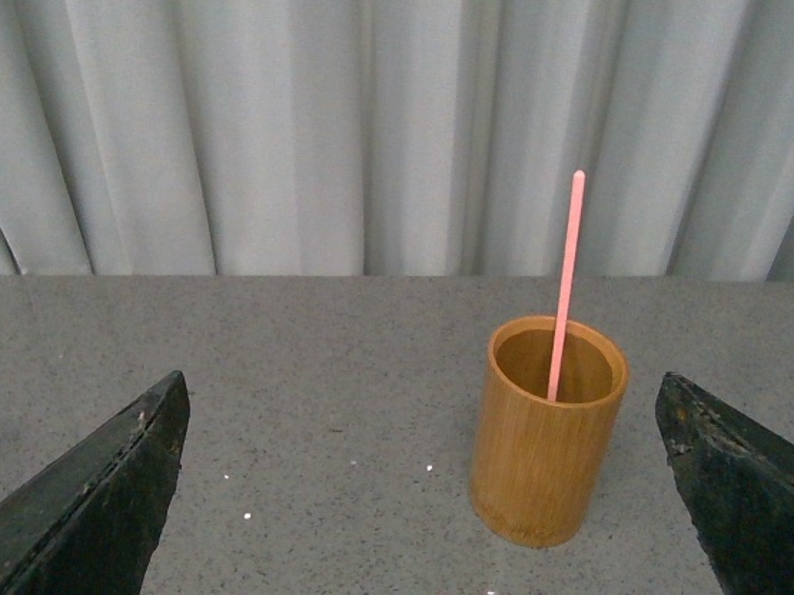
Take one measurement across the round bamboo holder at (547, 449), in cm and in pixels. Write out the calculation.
Actual size: about 7.4 cm
Edge pixels: (480, 423), (608, 440)
Apparent size = sqrt((608 - 480)^2 + (440 - 423)^2) = 129 px
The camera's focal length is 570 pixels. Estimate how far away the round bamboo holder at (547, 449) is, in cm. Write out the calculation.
Depth = focal length * actual size / apparent size = 570 * 7.4 / 129 = 32.7 cm
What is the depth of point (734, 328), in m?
0.573
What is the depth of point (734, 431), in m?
0.081
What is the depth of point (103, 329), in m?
0.568
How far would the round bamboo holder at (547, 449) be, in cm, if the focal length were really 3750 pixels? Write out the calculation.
Depth = focal length * actual size / apparent size = 3750 * 7.4 / 129 = 215.1 cm
